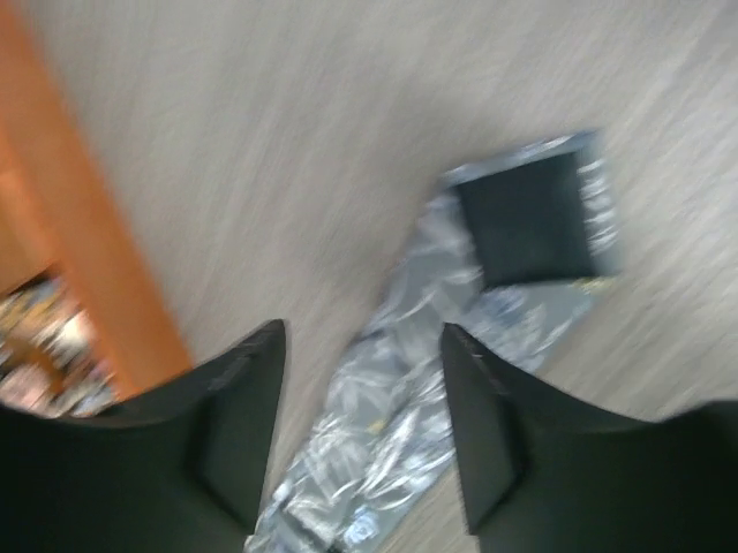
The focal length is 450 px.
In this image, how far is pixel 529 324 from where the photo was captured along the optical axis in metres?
0.185

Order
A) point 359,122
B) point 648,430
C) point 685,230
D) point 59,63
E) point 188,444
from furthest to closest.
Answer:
point 59,63
point 359,122
point 685,230
point 188,444
point 648,430

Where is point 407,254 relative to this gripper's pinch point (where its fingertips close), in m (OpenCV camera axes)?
(0.019, -0.028, 0.053)

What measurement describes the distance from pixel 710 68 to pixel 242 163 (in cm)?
19.3

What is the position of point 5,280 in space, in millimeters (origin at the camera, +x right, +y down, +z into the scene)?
(-213, 3, 261)

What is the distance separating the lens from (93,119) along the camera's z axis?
0.834ft

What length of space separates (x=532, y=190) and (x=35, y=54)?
27.6cm

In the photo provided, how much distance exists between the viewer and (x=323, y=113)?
20.3cm

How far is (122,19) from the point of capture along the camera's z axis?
0.231 metres

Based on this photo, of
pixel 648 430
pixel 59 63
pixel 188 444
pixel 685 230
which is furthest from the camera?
pixel 59 63

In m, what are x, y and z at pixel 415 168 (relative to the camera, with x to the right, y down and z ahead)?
(0.019, -0.046, 0.194)

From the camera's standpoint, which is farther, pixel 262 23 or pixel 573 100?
pixel 262 23

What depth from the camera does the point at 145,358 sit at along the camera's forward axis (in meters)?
0.243

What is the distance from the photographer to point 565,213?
0.565 feet

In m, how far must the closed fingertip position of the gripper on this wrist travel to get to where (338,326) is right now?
0.080

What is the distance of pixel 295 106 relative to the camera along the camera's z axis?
0.207 meters

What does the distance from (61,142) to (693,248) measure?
1.000 feet

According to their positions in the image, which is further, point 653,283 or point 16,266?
point 16,266

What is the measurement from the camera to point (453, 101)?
7.15 inches

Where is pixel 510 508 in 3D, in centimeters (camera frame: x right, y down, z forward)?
(2.4, 4.0, 7.6)

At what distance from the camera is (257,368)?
0.111 meters

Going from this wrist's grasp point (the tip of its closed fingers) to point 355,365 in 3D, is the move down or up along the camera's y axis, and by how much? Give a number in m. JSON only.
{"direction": "down", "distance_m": 0.027}

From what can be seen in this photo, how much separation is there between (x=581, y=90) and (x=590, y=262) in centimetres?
6.4

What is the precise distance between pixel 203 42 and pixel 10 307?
6.26 inches

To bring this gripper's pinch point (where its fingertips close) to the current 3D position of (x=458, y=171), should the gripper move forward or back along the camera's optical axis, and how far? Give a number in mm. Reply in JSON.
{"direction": "forward", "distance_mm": 37}

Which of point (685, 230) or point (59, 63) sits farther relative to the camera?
point (59, 63)

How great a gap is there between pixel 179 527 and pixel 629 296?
17.1cm
